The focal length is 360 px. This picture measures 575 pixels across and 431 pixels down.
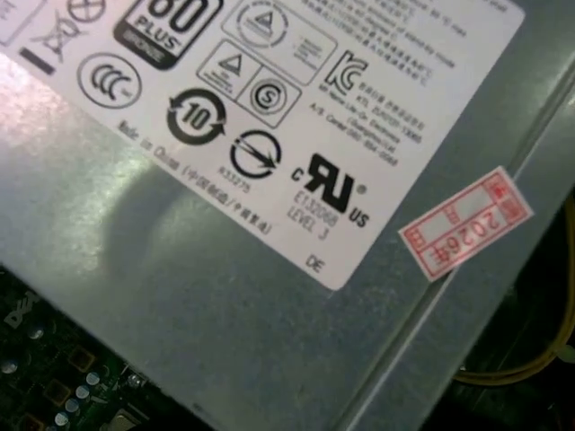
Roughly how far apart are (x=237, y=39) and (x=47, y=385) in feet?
0.640

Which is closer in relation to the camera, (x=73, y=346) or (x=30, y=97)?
(x=30, y=97)

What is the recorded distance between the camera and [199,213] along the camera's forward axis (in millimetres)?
40

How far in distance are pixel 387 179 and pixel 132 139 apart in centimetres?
3.0

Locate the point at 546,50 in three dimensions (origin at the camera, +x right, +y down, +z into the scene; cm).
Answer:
(3.2, -2.1, 4.4)

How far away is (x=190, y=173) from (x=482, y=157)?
0.035m

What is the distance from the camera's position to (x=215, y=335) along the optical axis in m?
0.039

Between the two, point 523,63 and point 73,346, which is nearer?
point 523,63

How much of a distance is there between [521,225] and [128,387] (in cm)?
18.4

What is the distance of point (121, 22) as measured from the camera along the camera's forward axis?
4.3 centimetres

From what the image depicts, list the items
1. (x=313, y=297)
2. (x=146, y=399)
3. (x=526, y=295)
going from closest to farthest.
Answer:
(x=313, y=297)
(x=146, y=399)
(x=526, y=295)

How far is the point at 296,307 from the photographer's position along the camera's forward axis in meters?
0.040

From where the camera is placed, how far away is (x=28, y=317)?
174 millimetres

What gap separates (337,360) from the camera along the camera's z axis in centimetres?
3.9

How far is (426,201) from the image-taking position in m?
0.041

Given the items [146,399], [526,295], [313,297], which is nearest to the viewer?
[313,297]

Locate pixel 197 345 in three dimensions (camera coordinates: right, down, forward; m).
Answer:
(-0.010, 0.014, 0.039)

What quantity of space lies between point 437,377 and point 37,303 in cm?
19.7

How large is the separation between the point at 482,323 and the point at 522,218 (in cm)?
1.3

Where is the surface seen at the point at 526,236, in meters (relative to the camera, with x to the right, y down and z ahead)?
(0.028, 0.002, 0.041)

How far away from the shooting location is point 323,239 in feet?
0.133

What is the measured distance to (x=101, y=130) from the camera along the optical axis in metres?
0.041

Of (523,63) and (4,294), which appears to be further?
(4,294)
